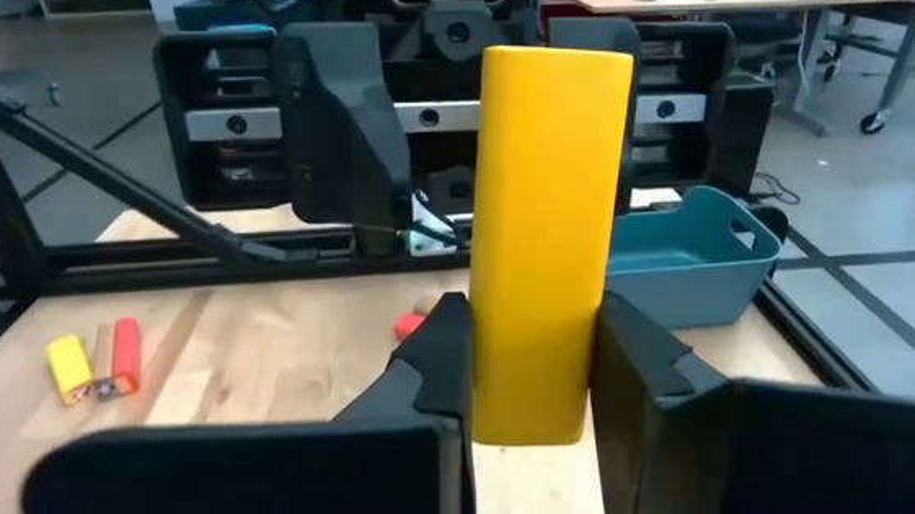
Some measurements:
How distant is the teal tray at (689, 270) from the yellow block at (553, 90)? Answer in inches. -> 15.3 inches
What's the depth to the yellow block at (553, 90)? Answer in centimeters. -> 8.9 centimeters
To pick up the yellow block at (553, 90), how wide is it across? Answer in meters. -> 0.024 meters
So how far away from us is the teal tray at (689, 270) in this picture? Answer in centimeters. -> 43.2 centimeters
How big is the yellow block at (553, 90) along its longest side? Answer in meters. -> 0.074 meters
